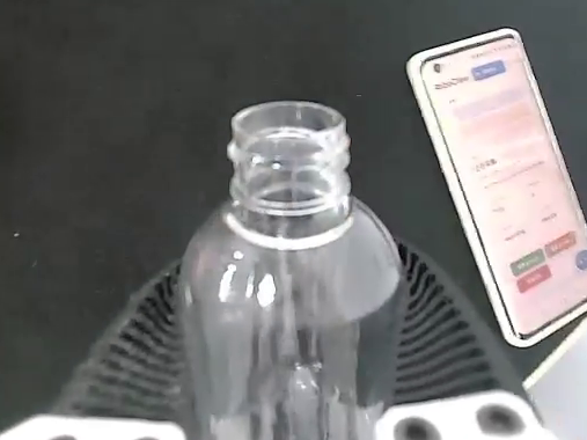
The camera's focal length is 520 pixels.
How big is the phone near (510, 180) along its longest side (millimetres)? Format: JSON
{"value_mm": 165}
